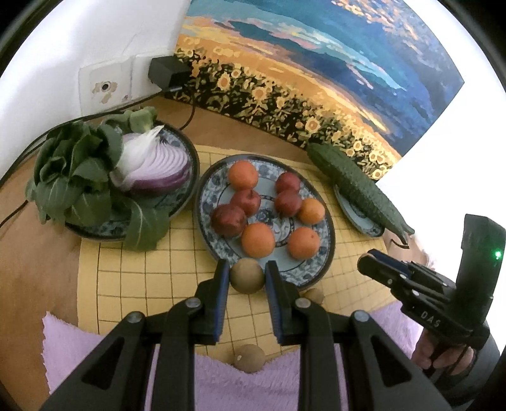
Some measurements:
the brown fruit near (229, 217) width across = 1.2 inches
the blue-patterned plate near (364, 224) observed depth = 11.7 inches
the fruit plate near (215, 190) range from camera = 8.3 inches
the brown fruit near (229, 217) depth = 6.6 inches
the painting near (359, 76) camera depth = 8.3 inches
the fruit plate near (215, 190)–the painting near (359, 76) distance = 11.6 inches
